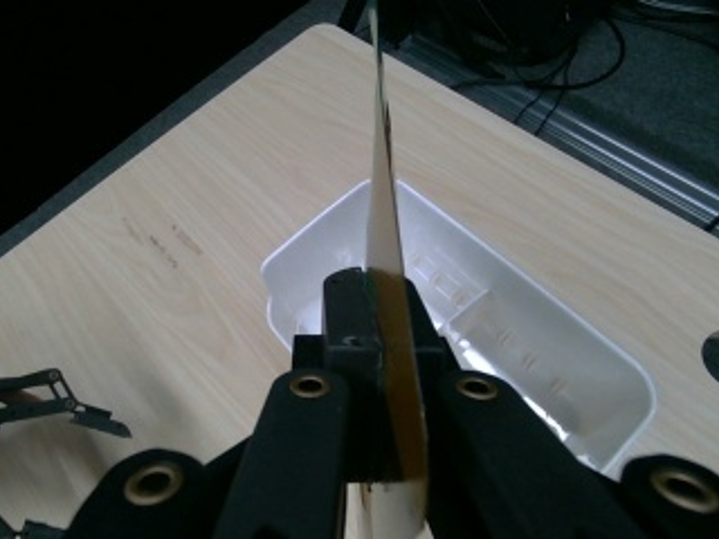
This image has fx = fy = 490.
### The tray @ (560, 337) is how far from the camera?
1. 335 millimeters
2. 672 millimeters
1

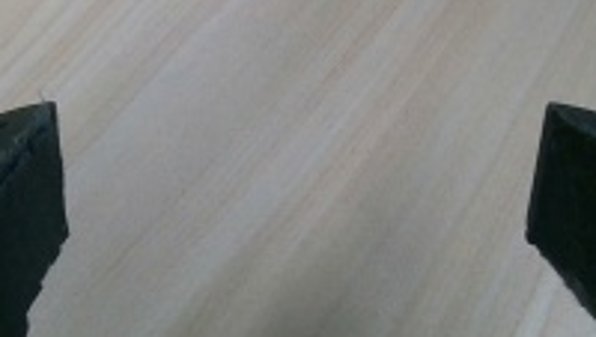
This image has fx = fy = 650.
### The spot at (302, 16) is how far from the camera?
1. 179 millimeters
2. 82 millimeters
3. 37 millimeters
1

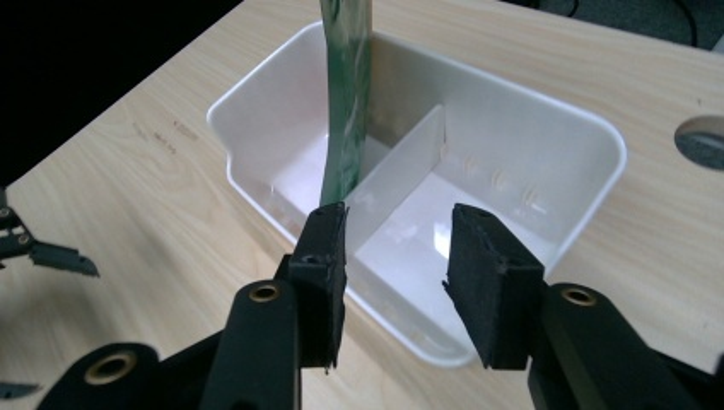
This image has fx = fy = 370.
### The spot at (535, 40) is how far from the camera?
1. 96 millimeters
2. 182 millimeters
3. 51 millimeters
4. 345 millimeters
4

